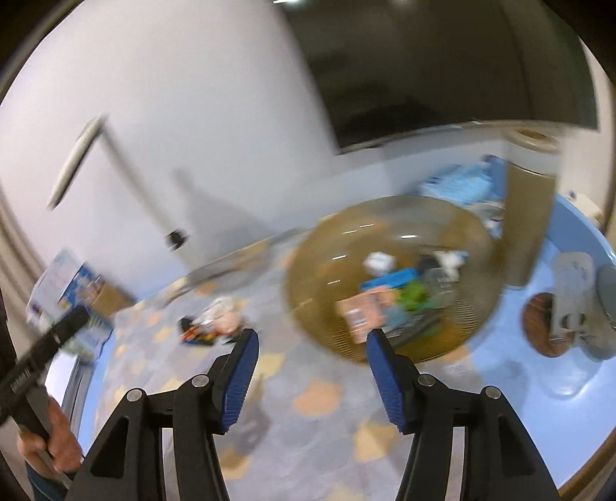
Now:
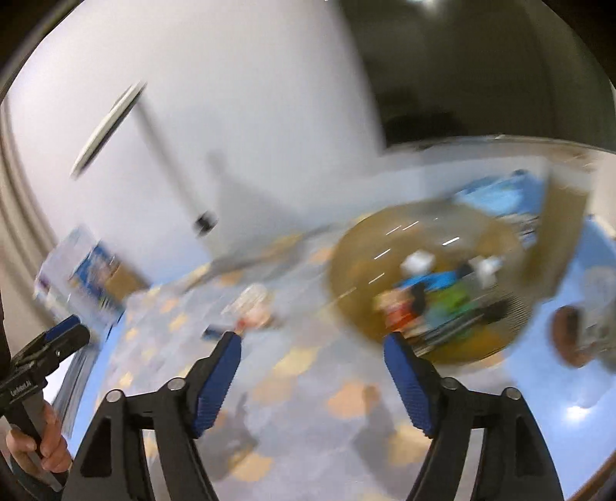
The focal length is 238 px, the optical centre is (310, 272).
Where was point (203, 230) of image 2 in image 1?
[177, 245]
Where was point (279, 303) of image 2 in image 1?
[247, 310]
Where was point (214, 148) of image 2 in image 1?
[179, 165]
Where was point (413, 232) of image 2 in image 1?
[374, 230]
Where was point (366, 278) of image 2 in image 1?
[327, 280]
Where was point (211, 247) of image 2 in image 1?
[186, 259]
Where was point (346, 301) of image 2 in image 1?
[310, 304]
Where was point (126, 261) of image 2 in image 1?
[111, 279]
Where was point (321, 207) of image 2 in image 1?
[287, 211]
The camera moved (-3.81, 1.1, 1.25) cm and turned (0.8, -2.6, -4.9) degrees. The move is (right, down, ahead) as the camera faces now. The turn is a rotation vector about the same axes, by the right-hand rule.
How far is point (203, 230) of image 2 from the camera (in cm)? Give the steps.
In image 1: (177, 245)
Lens distortion: too large to triangulate
Estimated depth ≈ 41.3 cm
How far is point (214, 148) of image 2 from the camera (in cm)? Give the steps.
In image 1: (179, 165)
Lens distortion: too large to triangulate
Estimated depth ≈ 38.5 cm
